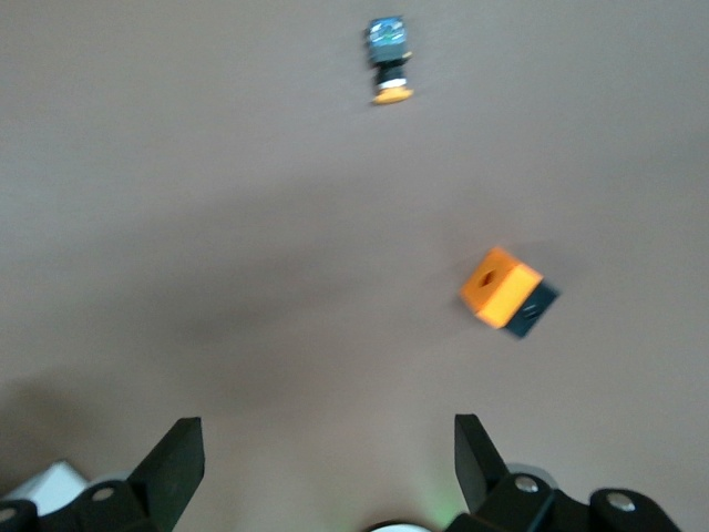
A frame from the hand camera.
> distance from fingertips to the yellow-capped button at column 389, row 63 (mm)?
387mm
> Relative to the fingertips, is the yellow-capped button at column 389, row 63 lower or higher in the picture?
higher
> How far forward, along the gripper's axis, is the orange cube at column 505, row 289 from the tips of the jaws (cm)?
30.9cm
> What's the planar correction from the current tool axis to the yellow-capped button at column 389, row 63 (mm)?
right: 47mm, then up: 236mm
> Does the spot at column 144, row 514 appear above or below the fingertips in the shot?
below
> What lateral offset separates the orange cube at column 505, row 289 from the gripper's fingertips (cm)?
right: 17.8cm
